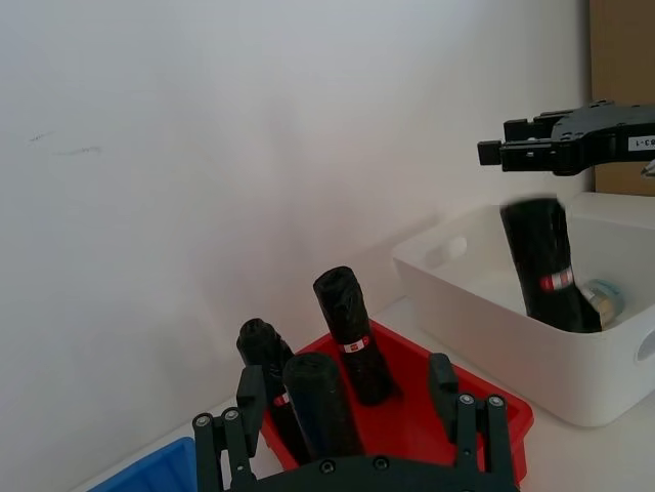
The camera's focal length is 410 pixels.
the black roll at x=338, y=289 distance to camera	396mm
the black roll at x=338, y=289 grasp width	39mm
